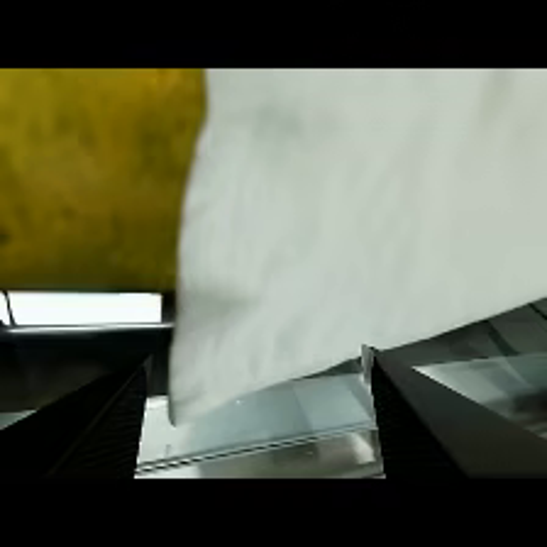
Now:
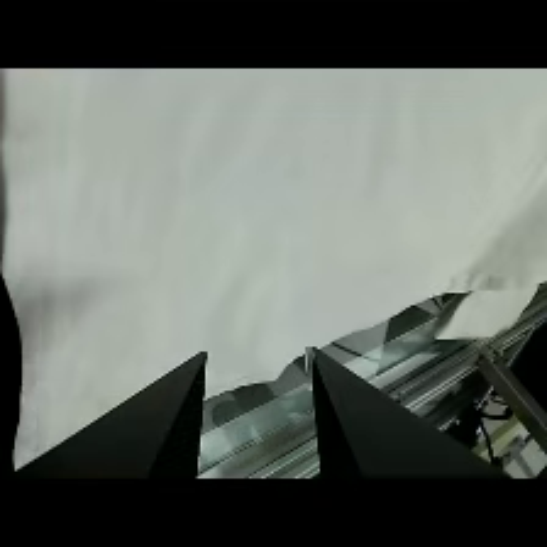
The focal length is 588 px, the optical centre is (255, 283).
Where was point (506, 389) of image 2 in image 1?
out of view
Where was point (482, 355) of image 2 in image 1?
out of view
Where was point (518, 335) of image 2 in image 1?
out of view
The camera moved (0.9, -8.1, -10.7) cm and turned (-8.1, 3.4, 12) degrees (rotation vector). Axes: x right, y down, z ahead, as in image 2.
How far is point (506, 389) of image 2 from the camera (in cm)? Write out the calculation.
Same point in image 1: out of view, so can't triangulate
Depth ≈ 57.9 cm
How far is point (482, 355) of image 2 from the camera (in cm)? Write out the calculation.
Same point in image 1: out of view, so can't triangulate
Depth ≈ 61.5 cm
